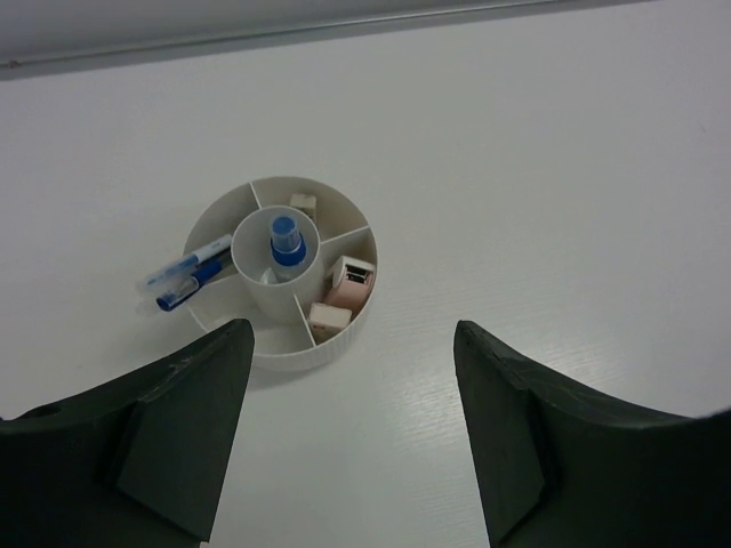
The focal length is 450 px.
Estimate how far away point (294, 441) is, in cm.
37.1
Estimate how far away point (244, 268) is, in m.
0.308
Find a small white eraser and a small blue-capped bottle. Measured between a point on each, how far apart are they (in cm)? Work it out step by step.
Small white eraser: pixel (328, 320), depth ~ 32.5 cm
Small blue-capped bottle: pixel (288, 242), depth ~ 27.7 cm
Offset in the image plane ~ 5.6 cm
Depth offset = 32.5 - 27.7 = 4.8 cm
Total distance = sqrt(offset in the image plane**2 + depth offset**2) = sqrt(5.6**2 + 4.8**2) = 7.4 cm
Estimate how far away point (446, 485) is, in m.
0.362
